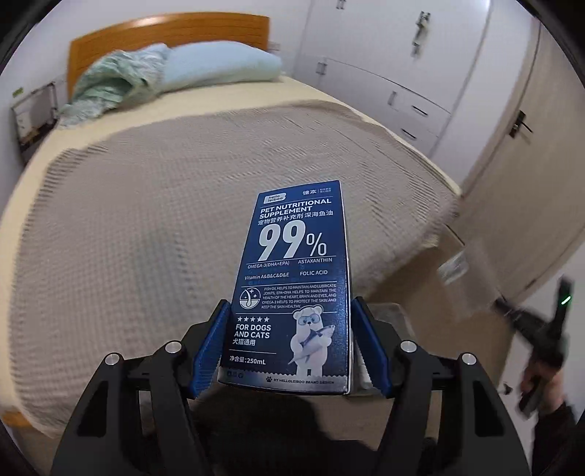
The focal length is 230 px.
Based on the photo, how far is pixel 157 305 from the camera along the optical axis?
0.23m

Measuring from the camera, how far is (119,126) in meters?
0.56

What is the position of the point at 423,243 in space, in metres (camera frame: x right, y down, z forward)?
(0.302, -0.007, 0.446)

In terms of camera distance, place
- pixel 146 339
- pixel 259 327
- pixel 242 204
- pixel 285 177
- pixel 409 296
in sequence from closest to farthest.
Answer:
pixel 259 327 < pixel 146 339 < pixel 242 204 < pixel 285 177 < pixel 409 296

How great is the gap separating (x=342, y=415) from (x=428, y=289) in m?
0.75

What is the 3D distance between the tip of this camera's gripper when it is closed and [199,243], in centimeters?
22.2

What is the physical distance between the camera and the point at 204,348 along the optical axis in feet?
0.25

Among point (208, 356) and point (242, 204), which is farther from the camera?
point (242, 204)

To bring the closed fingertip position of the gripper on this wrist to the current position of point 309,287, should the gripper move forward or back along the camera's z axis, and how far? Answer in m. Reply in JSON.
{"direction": "back", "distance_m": 0.026}

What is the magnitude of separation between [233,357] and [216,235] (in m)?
0.25

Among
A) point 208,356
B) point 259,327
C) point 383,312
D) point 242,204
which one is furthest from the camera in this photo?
point 383,312

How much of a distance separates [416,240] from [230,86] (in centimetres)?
122.8

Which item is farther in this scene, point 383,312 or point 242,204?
point 383,312

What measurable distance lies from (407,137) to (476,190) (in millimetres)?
595

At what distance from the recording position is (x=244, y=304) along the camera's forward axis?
0.362 feet

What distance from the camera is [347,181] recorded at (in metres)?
0.51

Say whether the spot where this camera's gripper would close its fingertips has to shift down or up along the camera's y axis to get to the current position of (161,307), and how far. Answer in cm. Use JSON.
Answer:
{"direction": "down", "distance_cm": 3.8}

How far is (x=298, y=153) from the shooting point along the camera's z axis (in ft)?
1.83

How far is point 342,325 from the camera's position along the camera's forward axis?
90 millimetres

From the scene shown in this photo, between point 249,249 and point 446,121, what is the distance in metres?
1.53

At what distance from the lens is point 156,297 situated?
239mm

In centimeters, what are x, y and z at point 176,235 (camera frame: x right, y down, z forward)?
(-16.9, -1.6, 30.6)

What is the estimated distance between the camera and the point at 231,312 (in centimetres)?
11.0

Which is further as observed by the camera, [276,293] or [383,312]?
[383,312]

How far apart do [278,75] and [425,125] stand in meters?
1.03

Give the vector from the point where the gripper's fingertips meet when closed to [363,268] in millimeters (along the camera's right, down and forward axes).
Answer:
(117, 0, 215)

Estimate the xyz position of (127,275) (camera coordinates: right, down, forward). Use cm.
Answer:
(-21.8, 3.9, 24.5)
